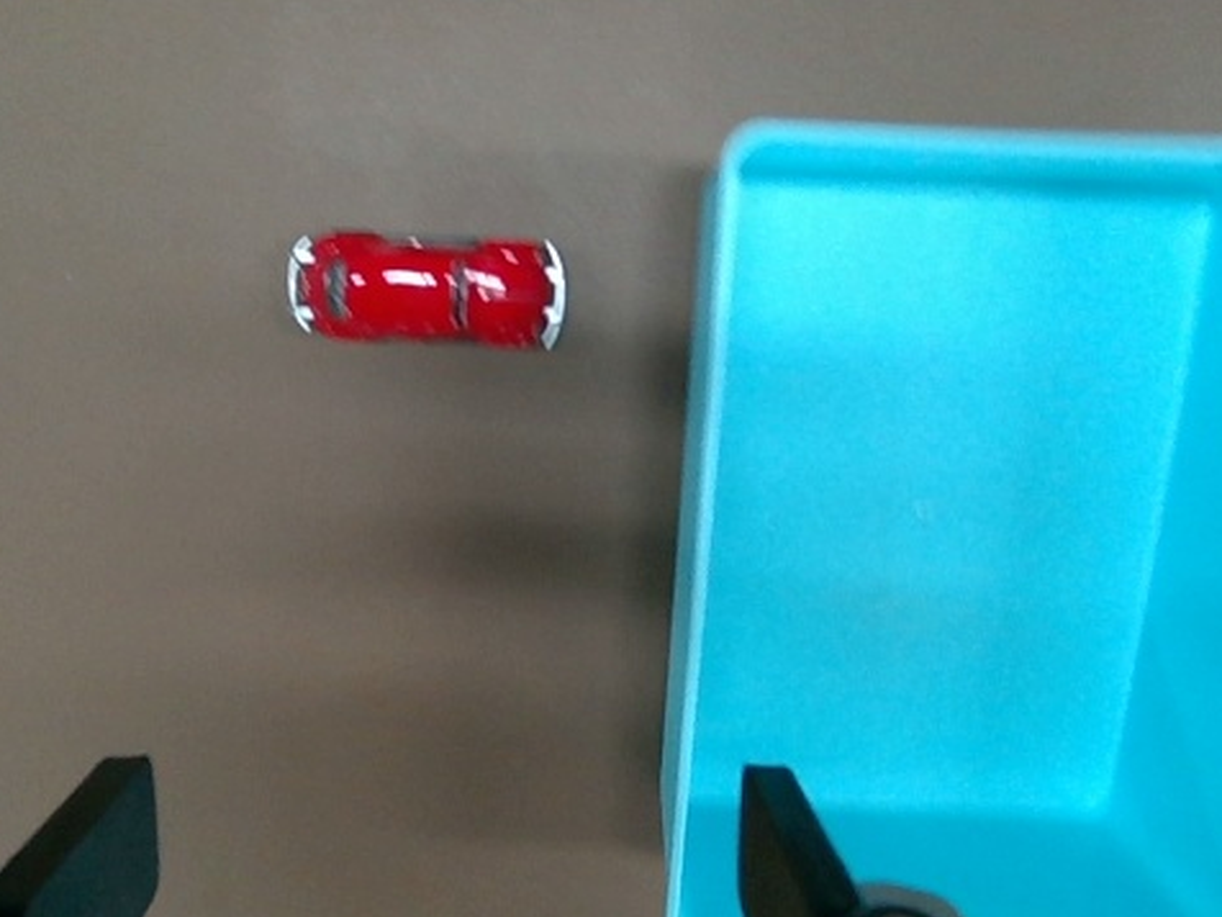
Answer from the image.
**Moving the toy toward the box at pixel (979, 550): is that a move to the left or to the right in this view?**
Right.

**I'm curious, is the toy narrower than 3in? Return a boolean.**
True

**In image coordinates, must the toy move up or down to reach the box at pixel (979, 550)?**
Down.

